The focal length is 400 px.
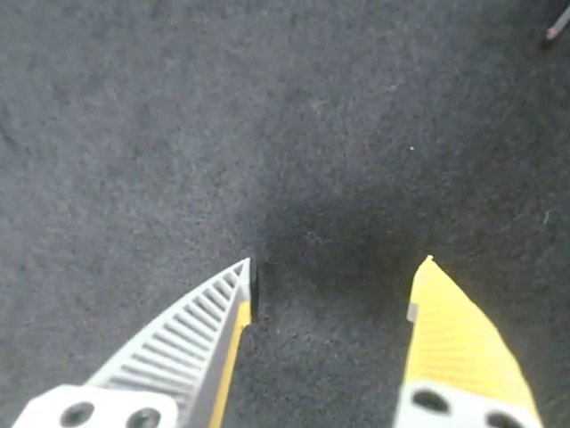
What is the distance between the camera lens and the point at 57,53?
11.2 cm

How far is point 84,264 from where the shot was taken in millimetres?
130

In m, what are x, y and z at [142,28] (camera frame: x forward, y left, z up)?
(0.110, 0.036, 0.049)

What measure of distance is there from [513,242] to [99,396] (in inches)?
4.65

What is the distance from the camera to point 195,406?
0.251ft

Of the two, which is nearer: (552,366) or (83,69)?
(83,69)

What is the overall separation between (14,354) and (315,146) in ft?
0.41

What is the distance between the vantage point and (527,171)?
0.12 metres

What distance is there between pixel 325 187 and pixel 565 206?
0.234ft

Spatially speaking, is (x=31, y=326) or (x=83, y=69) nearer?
(x=83, y=69)

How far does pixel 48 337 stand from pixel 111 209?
5.3 cm

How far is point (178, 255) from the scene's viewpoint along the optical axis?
128 millimetres

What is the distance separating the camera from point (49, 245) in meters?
0.13

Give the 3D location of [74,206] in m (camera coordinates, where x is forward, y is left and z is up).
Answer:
(0.125, 0.062, 0.001)

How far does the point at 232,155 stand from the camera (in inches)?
4.67

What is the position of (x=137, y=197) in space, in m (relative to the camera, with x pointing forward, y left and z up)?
(0.123, 0.042, 0.004)

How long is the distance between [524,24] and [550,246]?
0.213ft

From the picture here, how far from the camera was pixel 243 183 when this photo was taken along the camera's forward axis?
0.12 meters

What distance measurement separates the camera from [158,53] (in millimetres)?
111
